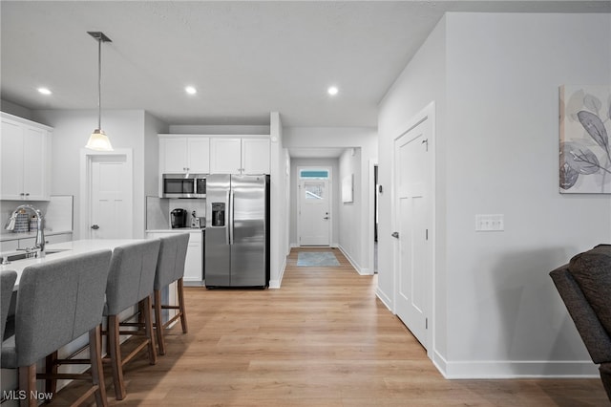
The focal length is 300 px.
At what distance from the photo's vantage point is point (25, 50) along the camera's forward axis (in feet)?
8.75

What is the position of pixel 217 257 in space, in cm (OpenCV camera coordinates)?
(-131, 80, 442)

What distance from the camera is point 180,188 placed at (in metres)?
4.77

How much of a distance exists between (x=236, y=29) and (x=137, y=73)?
1.44 meters

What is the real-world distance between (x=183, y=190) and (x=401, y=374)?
4.00 meters

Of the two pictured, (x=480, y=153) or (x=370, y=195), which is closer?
(x=480, y=153)

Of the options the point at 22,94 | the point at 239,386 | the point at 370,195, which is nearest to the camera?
the point at 239,386

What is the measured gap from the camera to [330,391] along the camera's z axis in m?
1.96

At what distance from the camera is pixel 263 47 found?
2.59 m

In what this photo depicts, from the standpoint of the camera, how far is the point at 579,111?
2082mm

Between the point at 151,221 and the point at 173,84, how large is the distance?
2070 millimetres

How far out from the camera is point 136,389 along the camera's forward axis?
1989 millimetres

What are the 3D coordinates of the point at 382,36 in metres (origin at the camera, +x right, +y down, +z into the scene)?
(0.63, -1.36, 2.43)

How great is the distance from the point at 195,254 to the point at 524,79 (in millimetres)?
4359

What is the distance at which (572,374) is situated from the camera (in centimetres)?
209

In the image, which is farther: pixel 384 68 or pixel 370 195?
pixel 370 195

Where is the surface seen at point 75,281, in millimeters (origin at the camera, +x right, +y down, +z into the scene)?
(-1120, 379, 1451)

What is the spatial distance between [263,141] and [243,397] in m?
3.62

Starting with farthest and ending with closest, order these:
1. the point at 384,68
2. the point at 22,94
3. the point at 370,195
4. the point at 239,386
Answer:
1. the point at 370,195
2. the point at 22,94
3. the point at 384,68
4. the point at 239,386

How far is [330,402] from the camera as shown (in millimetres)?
1846

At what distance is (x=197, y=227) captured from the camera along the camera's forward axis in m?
4.88

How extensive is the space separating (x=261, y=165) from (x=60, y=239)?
9.68 ft
